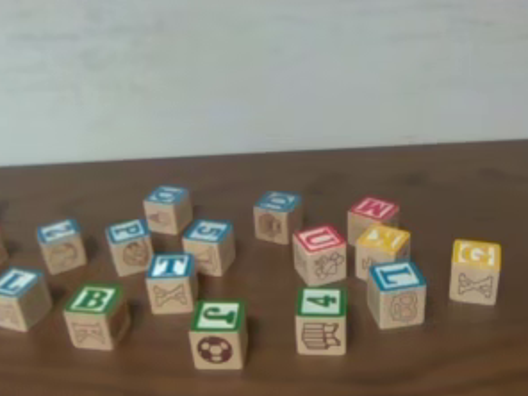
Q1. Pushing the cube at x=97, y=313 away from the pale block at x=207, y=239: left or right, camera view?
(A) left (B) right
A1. A

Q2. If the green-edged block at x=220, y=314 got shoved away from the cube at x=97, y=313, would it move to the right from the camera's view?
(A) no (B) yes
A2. B

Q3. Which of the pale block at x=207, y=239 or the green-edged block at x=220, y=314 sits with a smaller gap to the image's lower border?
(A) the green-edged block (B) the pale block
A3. A

